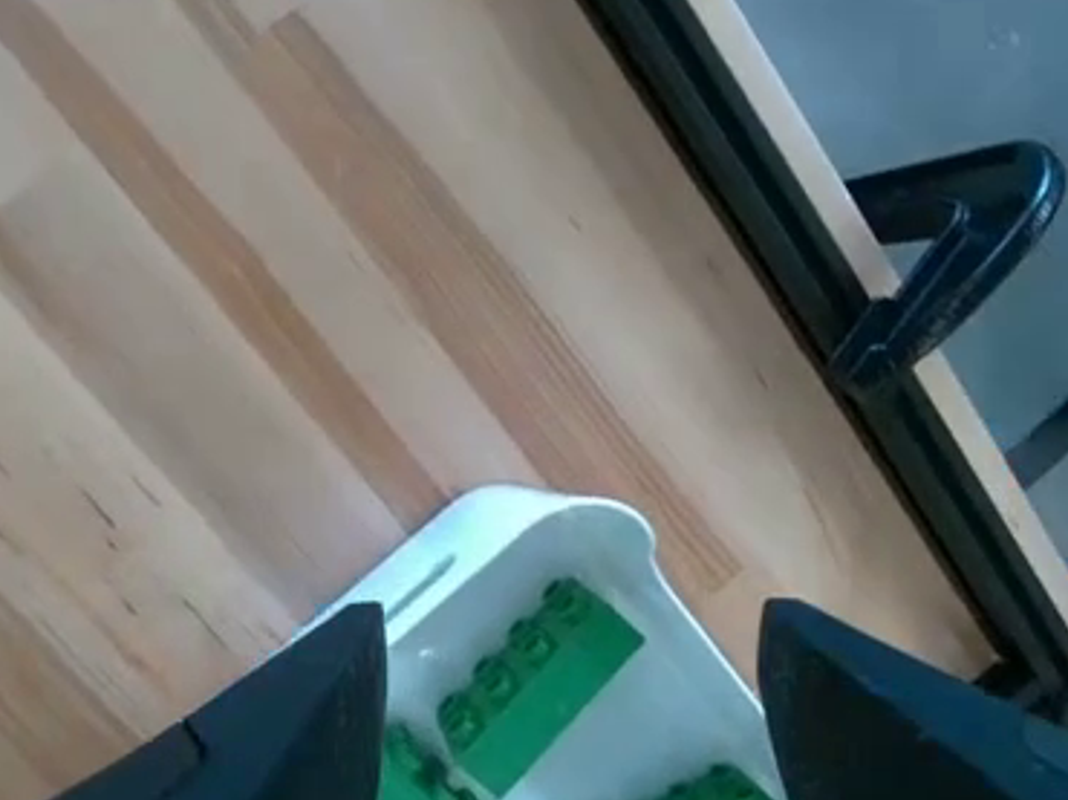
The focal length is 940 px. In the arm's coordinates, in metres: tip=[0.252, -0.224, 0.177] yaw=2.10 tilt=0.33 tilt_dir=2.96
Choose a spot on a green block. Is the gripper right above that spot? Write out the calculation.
Green block: pixel (506, 717)
Where the gripper would land: (393, 471)
Offset right in the picture ~ 0.029 m
Offset up in the picture ~ -0.071 m
Picture right, in the arm's axes = (cos(yaw), sin(yaw)) = (cos(2.10), sin(2.10)) = (-0.505, 0.863)
Picture up, in the arm's axes = (-sin(yaw), cos(yaw)) = (-0.863, -0.505)
Move = offset right * picture right + offset up * picture up = 0.029 * (-0.505, 0.863) + (-0.071) * (-0.863, -0.505) = (0.047, 0.061) m
Target = tip + move = (0.252, -0.224) + (0.047, 0.061) = (0.299, -0.163) m
Length of the move = sqrt(0.047**2 + 0.061**2) = 0.077 m
Lined up (within 0.02 m)? 0.077 >= 0.02, so no
